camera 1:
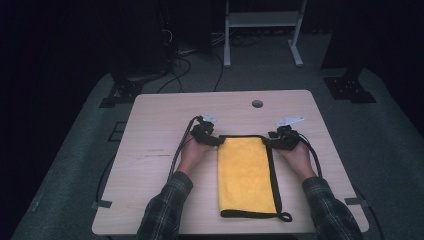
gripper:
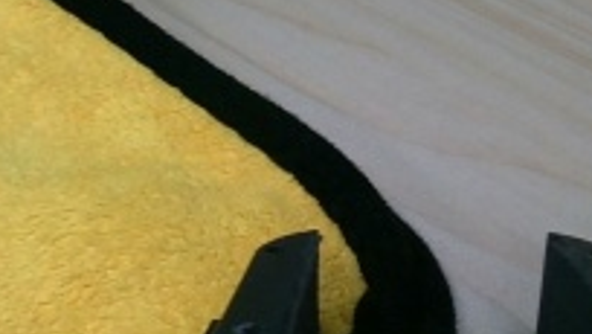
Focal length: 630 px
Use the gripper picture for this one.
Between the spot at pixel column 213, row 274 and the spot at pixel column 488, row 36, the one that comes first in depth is the spot at pixel column 213, row 274.
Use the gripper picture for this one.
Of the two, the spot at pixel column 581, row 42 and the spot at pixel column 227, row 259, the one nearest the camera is the spot at pixel column 227, row 259.
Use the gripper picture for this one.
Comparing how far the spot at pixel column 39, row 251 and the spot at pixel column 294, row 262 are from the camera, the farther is the spot at pixel column 39, row 251.
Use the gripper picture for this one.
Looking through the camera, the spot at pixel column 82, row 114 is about 148 millimeters away.
